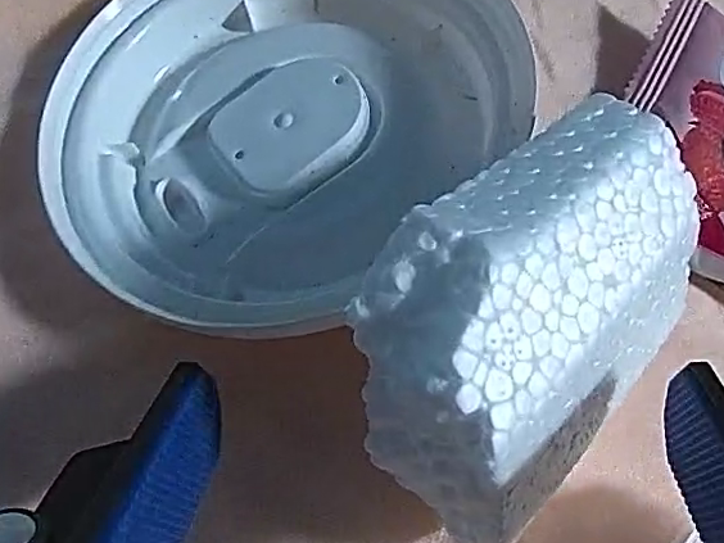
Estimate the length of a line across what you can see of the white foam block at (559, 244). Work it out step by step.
Real size ≈ 7.0 cm
Edges: (392, 474), (654, 116)
Size in pixels = √((654 − 392)² + (474 − 116)²) = 444 px
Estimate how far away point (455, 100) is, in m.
0.148
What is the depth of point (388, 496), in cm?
13.7
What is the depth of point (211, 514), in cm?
12.6
